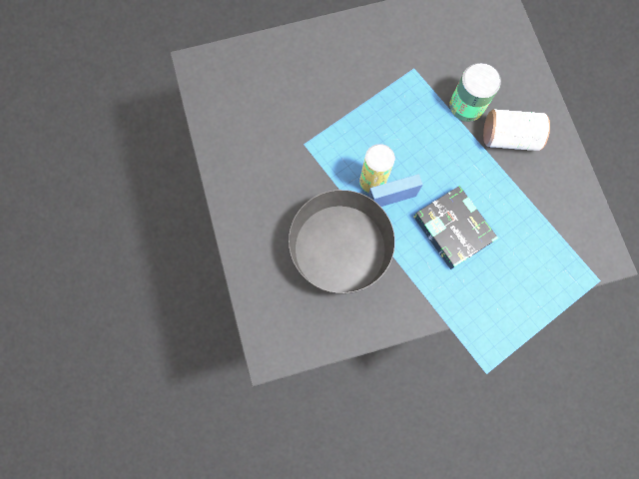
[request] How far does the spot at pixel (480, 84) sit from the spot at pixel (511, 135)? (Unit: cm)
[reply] 12 cm
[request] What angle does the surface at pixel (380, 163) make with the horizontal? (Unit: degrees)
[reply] 2 degrees
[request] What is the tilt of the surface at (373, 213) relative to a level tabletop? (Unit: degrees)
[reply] 82 degrees
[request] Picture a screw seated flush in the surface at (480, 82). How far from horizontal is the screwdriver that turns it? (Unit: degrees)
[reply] 90 degrees
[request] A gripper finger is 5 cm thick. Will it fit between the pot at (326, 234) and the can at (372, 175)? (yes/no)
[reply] No
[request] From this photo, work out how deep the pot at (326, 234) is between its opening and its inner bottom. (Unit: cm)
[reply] 7 cm
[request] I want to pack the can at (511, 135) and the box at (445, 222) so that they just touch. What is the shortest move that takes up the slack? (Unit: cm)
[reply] 10 cm
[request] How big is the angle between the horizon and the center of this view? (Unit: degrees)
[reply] 76 degrees
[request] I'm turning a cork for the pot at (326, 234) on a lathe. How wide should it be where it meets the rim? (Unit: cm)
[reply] 19 cm
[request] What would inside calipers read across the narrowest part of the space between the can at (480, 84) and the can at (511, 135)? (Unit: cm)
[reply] 1 cm
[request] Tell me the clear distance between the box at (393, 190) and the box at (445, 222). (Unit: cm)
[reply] 3 cm
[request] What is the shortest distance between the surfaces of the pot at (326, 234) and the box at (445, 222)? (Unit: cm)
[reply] 7 cm
